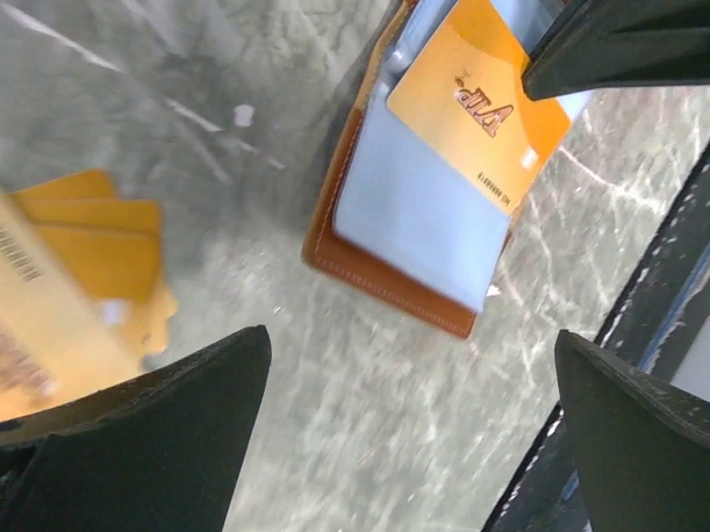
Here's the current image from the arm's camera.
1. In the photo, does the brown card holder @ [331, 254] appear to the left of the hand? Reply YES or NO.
YES
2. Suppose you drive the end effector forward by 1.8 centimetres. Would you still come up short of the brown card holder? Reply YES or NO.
YES
